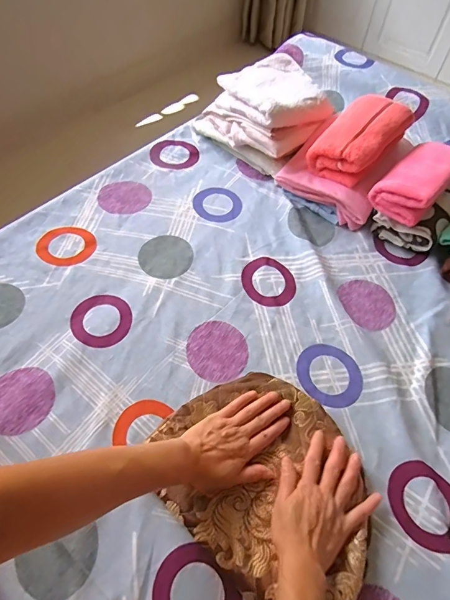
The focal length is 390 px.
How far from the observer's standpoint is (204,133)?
2.643 feet

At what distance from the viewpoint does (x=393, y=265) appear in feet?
2.152

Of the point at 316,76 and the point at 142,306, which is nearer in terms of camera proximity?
the point at 142,306

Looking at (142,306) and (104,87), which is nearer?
(142,306)

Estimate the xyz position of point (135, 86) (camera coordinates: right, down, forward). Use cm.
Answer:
(-37.8, -90.0, 162.5)

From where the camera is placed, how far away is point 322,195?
69.0 cm

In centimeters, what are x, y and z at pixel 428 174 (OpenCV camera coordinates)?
(32.4, -20.1, 61.5)

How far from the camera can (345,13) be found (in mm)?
1610

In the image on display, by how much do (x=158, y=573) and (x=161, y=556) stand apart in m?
0.015

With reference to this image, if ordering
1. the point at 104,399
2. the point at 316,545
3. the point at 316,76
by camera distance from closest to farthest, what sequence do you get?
the point at 316,545 → the point at 104,399 → the point at 316,76

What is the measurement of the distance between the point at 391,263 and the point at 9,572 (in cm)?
67.1

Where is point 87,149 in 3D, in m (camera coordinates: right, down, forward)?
(-0.619, -0.678, 1.734)

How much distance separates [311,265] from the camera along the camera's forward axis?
0.642 metres

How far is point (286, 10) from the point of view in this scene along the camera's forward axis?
65.73 inches

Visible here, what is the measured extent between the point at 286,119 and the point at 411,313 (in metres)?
0.402

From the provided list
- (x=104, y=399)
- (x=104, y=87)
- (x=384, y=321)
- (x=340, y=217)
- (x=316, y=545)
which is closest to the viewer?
(x=316, y=545)

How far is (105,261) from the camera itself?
25.45 inches

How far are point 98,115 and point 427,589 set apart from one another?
1803 mm

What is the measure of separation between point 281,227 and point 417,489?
1.452 feet

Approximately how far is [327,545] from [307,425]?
0.131 meters

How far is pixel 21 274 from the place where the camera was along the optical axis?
0.624 metres

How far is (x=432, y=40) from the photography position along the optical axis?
147.1 centimetres
